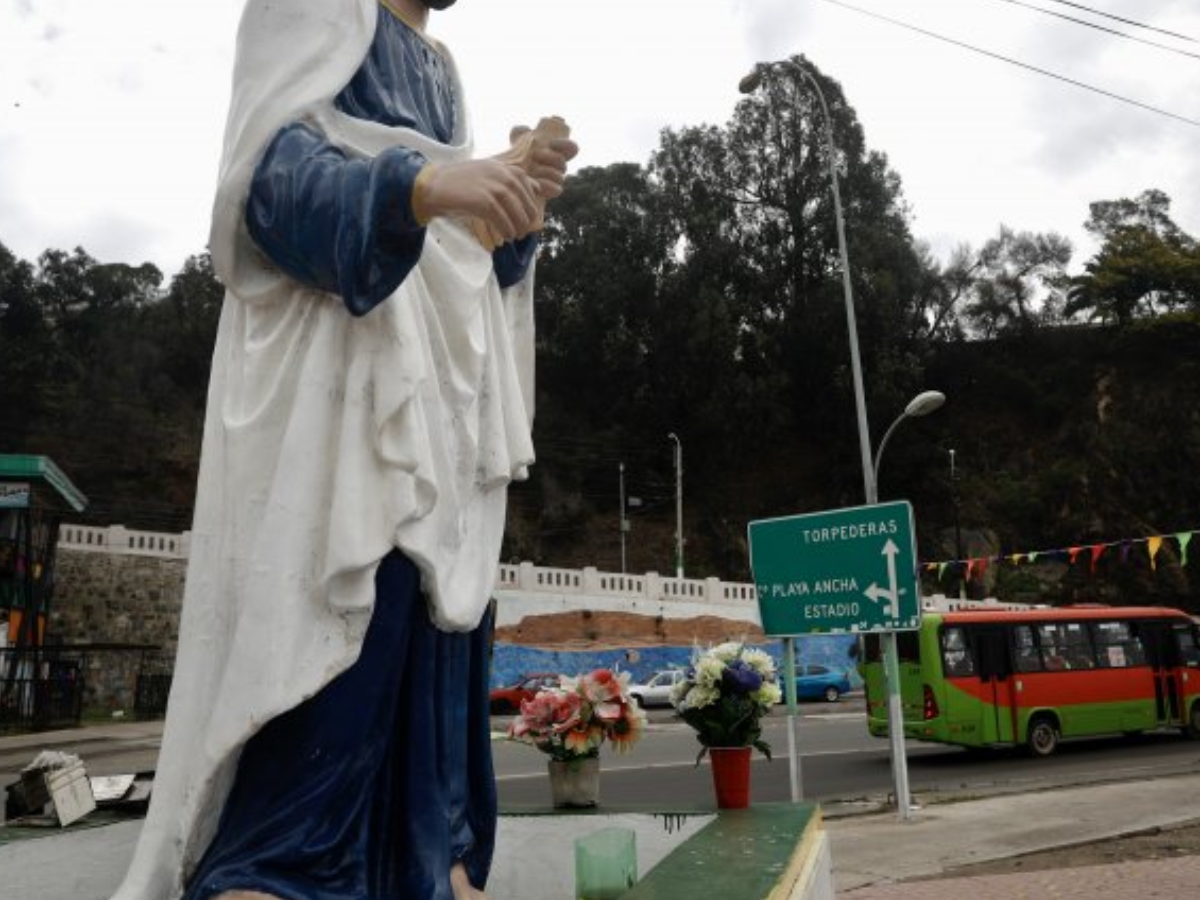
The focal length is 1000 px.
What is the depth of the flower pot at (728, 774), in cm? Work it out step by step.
Endpoints: (730, 746), (730, 810)
True span ~ 25.0 cm
Span in the image = 810 - 746 = 64 px
Distance = focal length * true span / span in the image = 1000 * 25.0 / 64 = 390.6 cm
